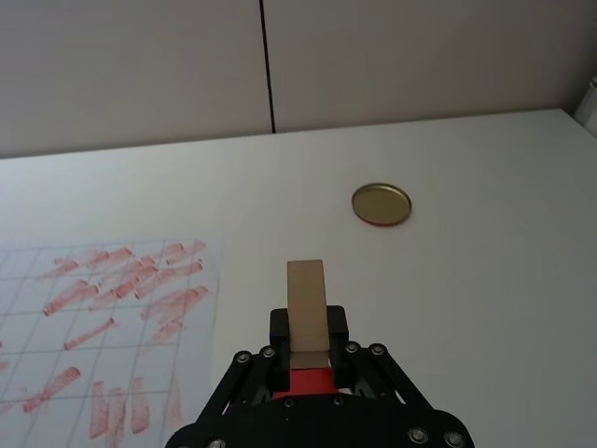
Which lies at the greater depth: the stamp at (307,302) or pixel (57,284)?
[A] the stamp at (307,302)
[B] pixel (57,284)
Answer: B
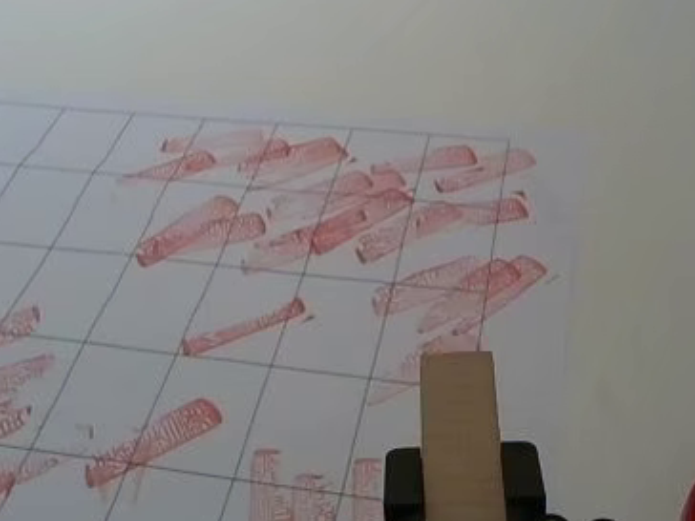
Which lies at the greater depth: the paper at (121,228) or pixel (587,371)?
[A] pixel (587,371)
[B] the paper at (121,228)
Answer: B
